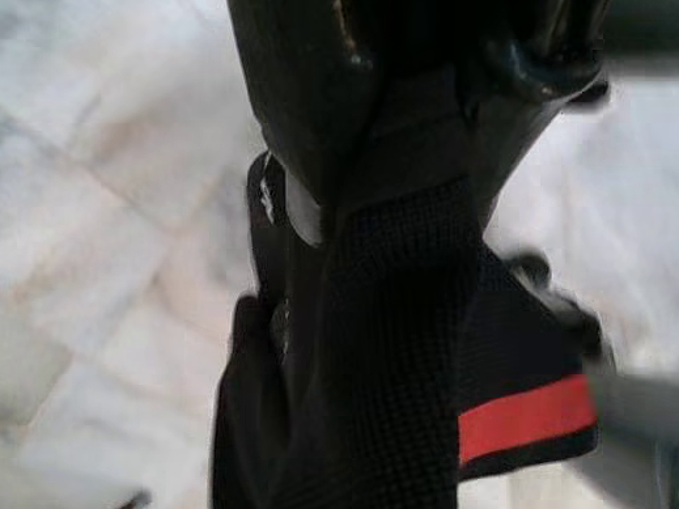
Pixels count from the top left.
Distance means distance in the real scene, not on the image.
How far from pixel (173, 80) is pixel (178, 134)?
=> 7.3 cm
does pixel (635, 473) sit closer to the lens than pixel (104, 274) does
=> yes
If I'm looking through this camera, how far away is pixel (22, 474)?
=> 91.2 cm
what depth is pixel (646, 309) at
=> 82.9 cm
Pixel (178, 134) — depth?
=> 76.2 cm
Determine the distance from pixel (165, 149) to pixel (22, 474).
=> 63.7 cm
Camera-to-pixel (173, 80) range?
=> 74.4 cm
